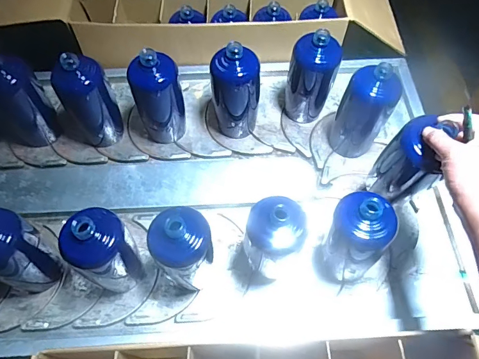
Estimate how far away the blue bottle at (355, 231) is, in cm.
56.1
